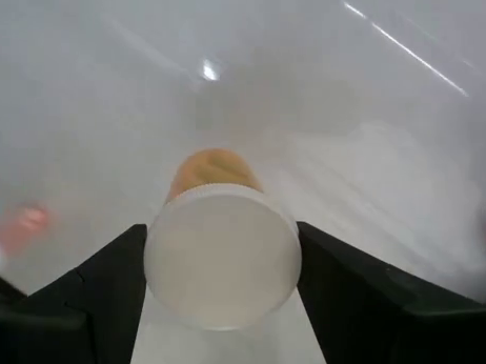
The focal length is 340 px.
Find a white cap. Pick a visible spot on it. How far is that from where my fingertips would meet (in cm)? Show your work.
Where the fingertips would meet: pixel (229, 242), depth: about 10.9 cm
White cap: pixel (221, 254), depth: about 9.1 cm
Forward = object depth - fingertip depth = 9.1 - 10.9 = -1.8 cm
Right of the fingertips: about -0.4 cm
Down from the fingertips: about 0.0 cm
Straight-line distance = sqrt(forward^2 + right^2 + down^2) = sqrt((-1.8)^2 + (-0.4)^2 + 0.0^2) = 1.8 cm
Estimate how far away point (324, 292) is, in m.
0.09
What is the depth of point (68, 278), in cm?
7.0
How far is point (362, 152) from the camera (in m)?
0.21
